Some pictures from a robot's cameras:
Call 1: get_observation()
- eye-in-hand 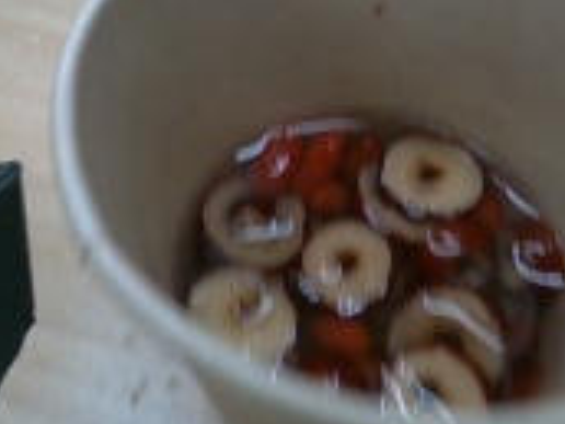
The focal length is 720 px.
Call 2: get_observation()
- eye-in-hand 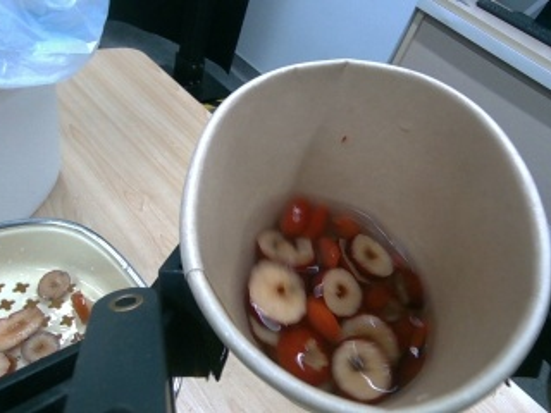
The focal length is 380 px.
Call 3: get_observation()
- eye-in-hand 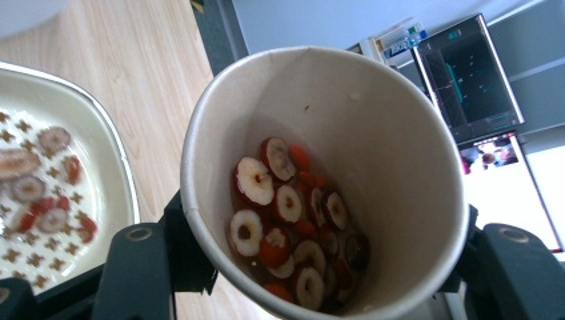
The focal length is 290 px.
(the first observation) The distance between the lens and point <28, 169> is 17 centimetres.
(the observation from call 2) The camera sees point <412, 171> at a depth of 12 centimetres.
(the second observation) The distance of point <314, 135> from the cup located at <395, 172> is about 3 centimetres.
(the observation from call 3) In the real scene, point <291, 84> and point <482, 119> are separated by 174 centimetres, point to point.
